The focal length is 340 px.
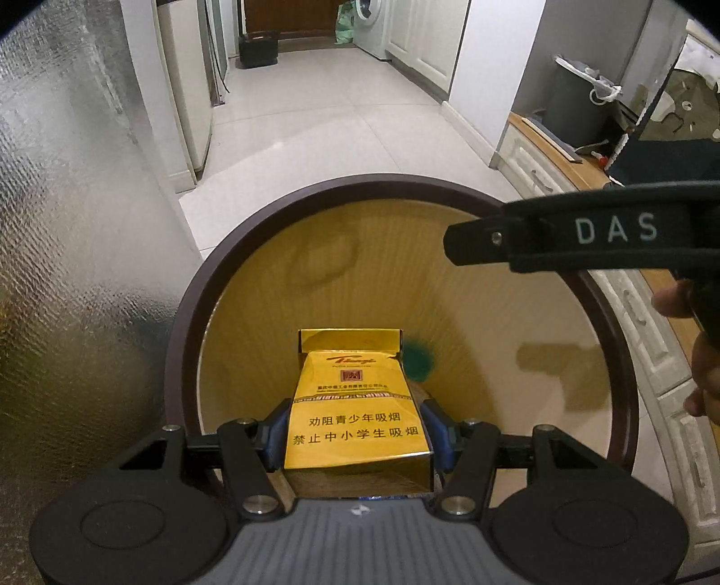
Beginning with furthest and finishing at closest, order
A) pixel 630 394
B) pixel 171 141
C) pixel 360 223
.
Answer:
pixel 171 141, pixel 360 223, pixel 630 394

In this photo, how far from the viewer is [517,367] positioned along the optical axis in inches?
9.87

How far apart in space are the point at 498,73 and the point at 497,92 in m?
0.077

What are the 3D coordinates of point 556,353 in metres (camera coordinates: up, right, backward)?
(-0.017, 0.138, -0.207)

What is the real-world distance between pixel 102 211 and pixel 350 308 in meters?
0.213

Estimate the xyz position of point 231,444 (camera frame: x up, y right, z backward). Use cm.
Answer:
(-3.3, -3.6, -8.6)

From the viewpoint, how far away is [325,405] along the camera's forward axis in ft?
0.418

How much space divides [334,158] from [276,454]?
112.8 cm

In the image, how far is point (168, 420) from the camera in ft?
0.374

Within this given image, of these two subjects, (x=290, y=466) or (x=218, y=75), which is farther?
(x=218, y=75)

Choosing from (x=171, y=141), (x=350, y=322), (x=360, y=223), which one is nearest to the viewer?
(x=360, y=223)

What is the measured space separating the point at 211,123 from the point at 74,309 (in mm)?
1354

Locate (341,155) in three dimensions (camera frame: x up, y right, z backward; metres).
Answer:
(0.596, -0.064, -1.050)

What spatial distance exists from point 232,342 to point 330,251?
9.3cm

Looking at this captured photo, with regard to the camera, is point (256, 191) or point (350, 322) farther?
point (256, 191)

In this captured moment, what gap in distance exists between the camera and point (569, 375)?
194 mm

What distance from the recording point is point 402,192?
0.204 meters

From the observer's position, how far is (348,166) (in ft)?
3.332

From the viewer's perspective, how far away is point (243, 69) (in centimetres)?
157.3

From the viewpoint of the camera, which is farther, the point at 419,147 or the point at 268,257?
the point at 419,147

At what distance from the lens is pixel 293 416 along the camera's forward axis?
121 mm

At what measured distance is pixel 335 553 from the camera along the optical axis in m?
0.047

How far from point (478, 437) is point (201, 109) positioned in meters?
1.343
